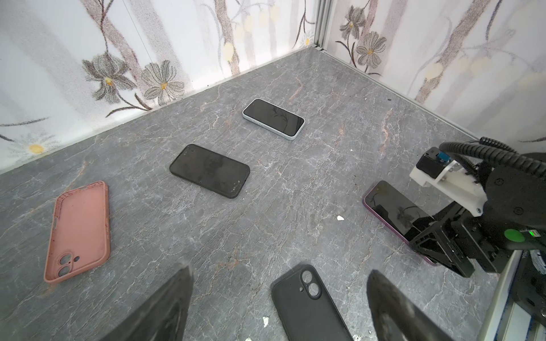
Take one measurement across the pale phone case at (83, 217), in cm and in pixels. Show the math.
Real size: about 15.2 cm
Opposite edges: (75, 275), (89, 184)
Apparent size = sqrt((89 - 75)^2 + (275 - 184)^2) = 92 px
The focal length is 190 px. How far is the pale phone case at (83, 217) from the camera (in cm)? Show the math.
Distance = focal length * real size / apparent size = 190 * 15.2 / 92 = 31.4 cm
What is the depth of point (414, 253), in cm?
31.9
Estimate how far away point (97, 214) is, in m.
0.327
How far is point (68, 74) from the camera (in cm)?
38.1
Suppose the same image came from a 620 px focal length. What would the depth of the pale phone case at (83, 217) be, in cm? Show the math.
Distance = focal length * real size / apparent size = 620 * 15.2 / 92 = 102.4 cm
